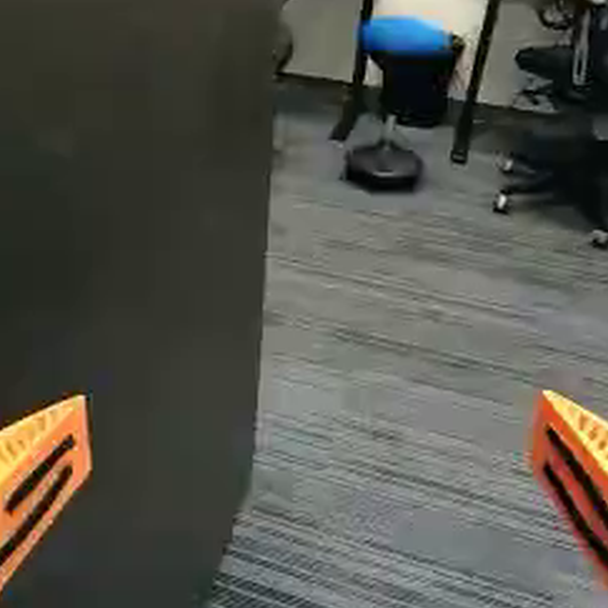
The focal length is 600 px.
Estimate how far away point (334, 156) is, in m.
2.646
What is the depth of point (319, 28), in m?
3.093
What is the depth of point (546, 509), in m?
1.206
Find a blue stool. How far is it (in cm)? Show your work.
Position in the image: (414, 51)
Endpoints: (393, 189), (414, 17)
Apparent span = sqrt((414 - 393)^2 + (189 - 17)^2) = 173 px
Physical span: about 62.6 cm
Distance from the camera = focal length * physical span / apparent span = 600 * 62.6 / 173 = 217.1 cm
